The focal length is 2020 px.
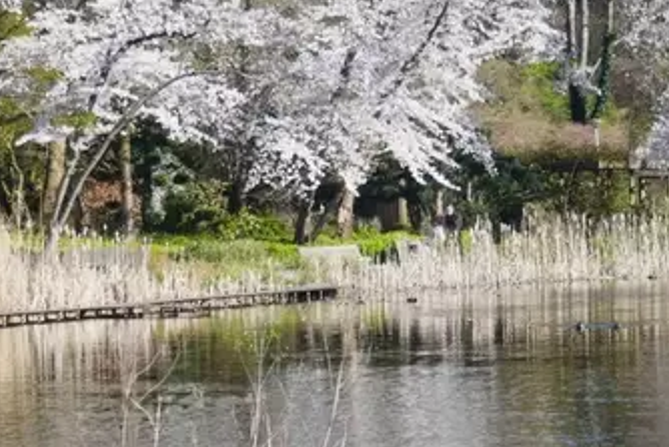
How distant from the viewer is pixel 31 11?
3966cm

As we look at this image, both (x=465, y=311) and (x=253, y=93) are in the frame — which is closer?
(x=465, y=311)

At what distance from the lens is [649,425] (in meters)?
16.0

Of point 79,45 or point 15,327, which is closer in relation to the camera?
point 15,327

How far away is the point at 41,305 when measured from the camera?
28.8 m

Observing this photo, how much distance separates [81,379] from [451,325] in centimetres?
762

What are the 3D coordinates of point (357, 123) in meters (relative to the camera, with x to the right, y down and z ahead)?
(0.44, -1.92, 38.89)

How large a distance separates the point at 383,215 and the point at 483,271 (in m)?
11.7

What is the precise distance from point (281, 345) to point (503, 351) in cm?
281

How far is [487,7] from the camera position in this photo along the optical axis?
4193 cm

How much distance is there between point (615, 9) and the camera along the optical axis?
175 feet

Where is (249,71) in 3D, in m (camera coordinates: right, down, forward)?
(-1.68, -3.02, 40.33)

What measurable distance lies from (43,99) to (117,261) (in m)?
6.40

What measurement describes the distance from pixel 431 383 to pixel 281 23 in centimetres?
2086

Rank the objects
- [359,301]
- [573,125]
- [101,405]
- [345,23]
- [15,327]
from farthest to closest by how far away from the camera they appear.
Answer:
[573,125]
[345,23]
[359,301]
[15,327]
[101,405]

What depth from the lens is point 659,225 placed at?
129 feet

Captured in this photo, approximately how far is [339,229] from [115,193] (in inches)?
205

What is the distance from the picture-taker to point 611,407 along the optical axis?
679 inches

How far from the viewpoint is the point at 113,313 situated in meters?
29.3

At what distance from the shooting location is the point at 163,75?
3750cm

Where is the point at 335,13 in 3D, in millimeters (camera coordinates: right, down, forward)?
(23, -4029, 38900)

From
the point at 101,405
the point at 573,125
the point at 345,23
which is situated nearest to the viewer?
the point at 101,405

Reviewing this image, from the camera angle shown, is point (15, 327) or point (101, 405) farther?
point (15, 327)
